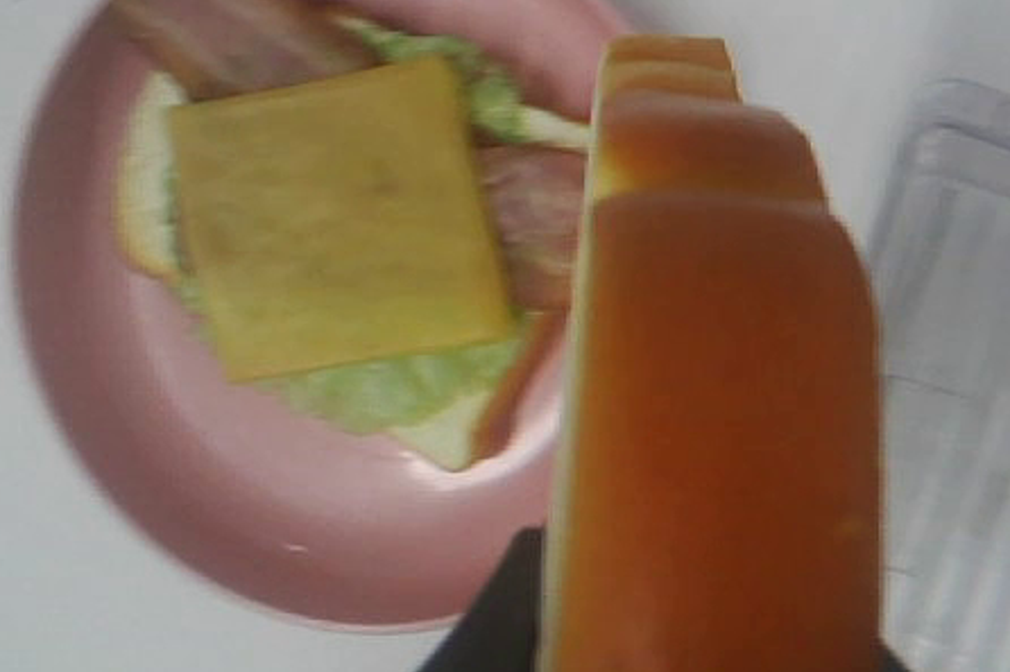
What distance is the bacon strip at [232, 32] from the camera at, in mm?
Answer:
around 316 mm
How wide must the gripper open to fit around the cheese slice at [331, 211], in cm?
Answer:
around 8.5 cm
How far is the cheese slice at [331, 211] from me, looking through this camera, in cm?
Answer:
around 31.2 cm
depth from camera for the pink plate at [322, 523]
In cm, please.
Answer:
around 34.1 cm
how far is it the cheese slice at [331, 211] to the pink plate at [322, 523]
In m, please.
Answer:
around 0.096 m
